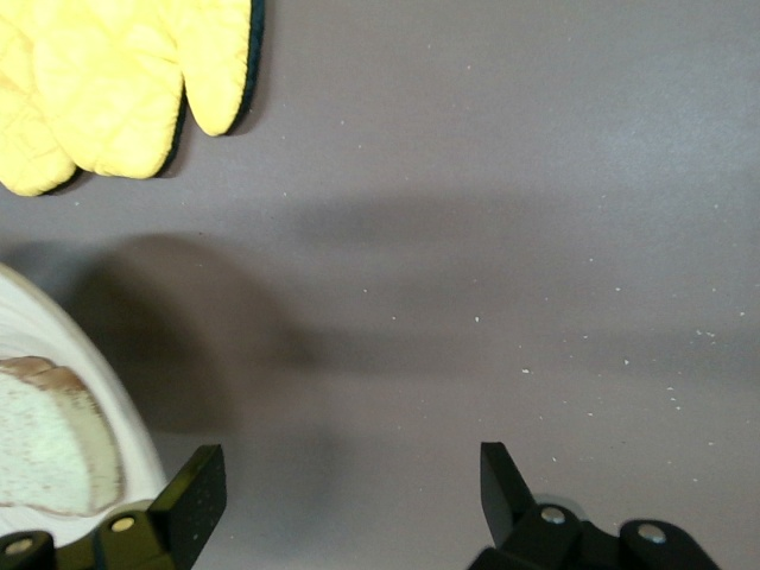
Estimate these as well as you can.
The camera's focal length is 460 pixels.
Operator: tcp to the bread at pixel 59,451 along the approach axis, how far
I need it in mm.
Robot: 96 millimetres
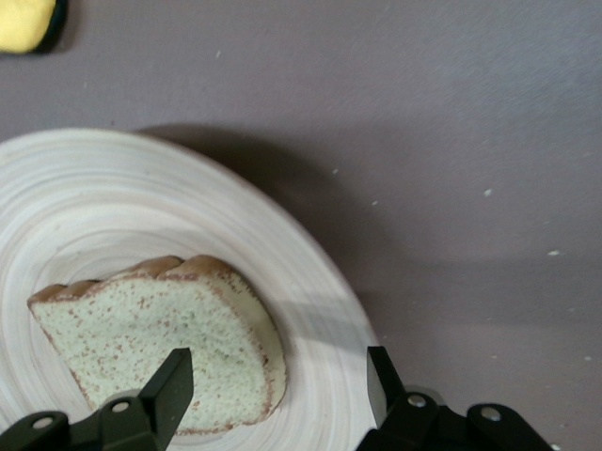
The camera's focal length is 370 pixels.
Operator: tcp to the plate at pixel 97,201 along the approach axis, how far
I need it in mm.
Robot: 41 millimetres
